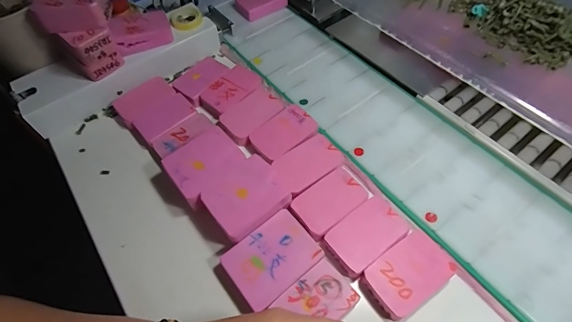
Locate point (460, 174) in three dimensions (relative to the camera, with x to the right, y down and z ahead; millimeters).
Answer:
(178, 13, 362)

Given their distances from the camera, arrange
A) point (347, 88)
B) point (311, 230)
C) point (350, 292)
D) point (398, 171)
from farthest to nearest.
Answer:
point (347, 88)
point (398, 171)
point (311, 230)
point (350, 292)

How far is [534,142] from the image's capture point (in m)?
0.39

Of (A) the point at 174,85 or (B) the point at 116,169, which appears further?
(A) the point at 174,85

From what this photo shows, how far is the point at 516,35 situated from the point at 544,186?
0.15 meters

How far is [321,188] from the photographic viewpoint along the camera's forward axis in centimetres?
34.7

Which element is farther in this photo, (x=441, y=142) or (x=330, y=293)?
(x=441, y=142)

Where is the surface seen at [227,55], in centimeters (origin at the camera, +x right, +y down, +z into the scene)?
(-8.3, -15.1, 47.8)

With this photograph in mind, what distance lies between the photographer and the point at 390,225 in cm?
32.6

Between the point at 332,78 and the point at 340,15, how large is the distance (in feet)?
0.49

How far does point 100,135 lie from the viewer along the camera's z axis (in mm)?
412

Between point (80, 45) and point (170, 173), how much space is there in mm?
173

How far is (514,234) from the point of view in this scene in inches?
12.97

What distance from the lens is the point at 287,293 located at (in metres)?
0.30

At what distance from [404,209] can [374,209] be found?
1.36 inches

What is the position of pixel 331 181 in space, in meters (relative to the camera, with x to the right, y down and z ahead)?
(0.045, 0.020, 0.352)

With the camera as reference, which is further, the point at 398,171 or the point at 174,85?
the point at 174,85

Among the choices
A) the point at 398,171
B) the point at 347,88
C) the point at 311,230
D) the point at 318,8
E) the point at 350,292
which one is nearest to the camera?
the point at 350,292

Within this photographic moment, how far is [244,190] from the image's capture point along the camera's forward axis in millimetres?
323

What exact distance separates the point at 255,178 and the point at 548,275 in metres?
0.27

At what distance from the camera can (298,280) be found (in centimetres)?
30.4

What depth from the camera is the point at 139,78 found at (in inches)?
16.96

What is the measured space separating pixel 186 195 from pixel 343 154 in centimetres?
16.8
